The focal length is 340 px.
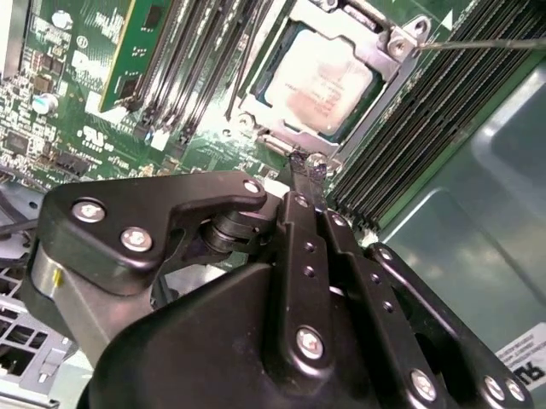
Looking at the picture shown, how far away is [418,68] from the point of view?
169mm

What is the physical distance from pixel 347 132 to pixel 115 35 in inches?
4.95

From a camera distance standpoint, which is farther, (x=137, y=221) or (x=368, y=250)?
(x=368, y=250)

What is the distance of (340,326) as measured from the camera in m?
0.08

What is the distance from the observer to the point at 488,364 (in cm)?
8.5

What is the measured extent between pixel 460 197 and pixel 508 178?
0.083 ft

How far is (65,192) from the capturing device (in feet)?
0.24

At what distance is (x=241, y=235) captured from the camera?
0.361ft

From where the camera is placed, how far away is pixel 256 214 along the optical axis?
11.1cm

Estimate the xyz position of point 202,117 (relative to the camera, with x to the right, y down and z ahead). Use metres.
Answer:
(-0.037, -0.046, 0.182)

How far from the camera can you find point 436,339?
0.09 meters

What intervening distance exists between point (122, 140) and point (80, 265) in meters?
0.14

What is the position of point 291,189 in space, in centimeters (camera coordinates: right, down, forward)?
(0.8, -0.5, 13.9)

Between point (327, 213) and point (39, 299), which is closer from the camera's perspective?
point (39, 299)

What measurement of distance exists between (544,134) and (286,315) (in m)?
0.16

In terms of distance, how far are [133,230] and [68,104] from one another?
0.480ft

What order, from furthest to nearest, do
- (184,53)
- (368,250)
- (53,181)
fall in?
(53,181)
(184,53)
(368,250)

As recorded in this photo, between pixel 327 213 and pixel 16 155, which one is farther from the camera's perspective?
pixel 16 155

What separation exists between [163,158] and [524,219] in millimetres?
182

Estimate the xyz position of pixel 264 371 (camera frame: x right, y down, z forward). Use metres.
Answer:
(-0.001, 0.031, 0.062)

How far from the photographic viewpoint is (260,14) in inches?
6.11

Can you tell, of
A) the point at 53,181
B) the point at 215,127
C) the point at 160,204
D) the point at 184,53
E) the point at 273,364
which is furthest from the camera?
the point at 53,181

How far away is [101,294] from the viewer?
69mm
